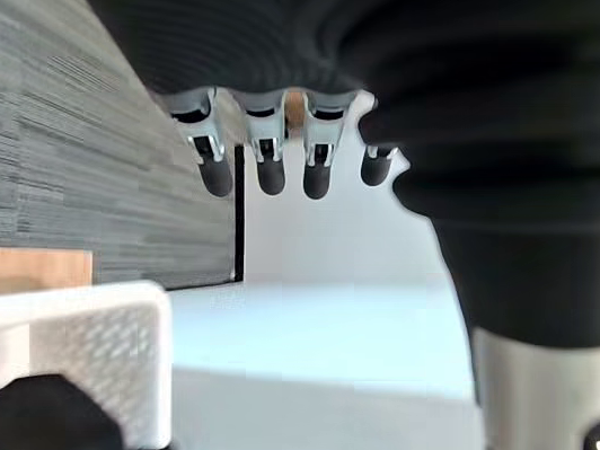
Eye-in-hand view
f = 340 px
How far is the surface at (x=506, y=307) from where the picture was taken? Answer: The range from the camera to the surface at (x=506, y=307) is 7.4 centimeters.
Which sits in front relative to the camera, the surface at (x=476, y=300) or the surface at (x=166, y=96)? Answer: The nearer to the camera, of the surface at (x=476, y=300) and the surface at (x=166, y=96), is the surface at (x=476, y=300).
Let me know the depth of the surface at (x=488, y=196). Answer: Looking through the camera, the surface at (x=488, y=196) is about 6.4 centimeters away.
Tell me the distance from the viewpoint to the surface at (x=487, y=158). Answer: From the viewpoint of this photo, the surface at (x=487, y=158) is 6.3 centimeters away.
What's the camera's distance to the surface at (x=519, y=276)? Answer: The picture puts the surface at (x=519, y=276) at a depth of 7.0 centimeters.
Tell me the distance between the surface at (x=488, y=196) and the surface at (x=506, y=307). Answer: Between the surface at (x=488, y=196) and the surface at (x=506, y=307), the distance is 2.6 centimeters.
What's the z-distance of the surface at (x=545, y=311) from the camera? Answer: The distance from the camera to the surface at (x=545, y=311) comes out to 6.9 centimeters.
